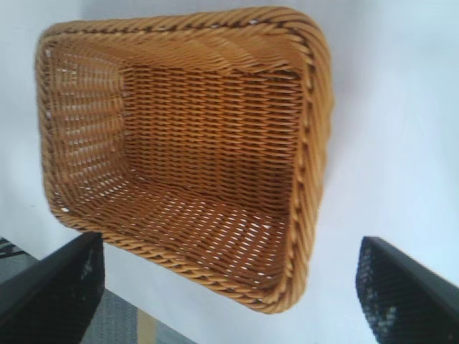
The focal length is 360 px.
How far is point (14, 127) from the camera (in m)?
0.542
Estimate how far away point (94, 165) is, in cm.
37.8
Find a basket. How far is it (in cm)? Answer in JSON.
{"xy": [308, 143], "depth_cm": 19.8}
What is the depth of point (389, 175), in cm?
26.2
